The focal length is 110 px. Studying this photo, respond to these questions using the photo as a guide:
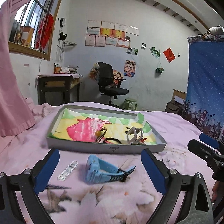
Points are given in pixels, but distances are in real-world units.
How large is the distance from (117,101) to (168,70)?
1.60 m

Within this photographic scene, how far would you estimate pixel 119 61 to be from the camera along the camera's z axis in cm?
212.1

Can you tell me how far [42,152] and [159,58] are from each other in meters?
2.82

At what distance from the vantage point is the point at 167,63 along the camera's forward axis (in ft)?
7.52

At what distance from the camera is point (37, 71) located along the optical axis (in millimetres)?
864

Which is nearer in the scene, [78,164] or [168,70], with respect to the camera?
[78,164]

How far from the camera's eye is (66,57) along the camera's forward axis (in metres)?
1.87

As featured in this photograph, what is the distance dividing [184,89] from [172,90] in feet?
1.75

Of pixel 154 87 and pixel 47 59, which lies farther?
pixel 154 87

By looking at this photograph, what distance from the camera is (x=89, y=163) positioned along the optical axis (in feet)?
0.53

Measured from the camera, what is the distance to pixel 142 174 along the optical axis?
0.21 m

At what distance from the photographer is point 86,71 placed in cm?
206.4

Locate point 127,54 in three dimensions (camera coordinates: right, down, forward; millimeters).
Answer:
(371, -1278, 2088)

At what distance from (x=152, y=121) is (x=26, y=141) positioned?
0.57 metres

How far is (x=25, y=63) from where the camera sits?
61.5 centimetres

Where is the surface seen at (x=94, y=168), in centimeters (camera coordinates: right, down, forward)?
(-2.6, 9.0, 15.1)

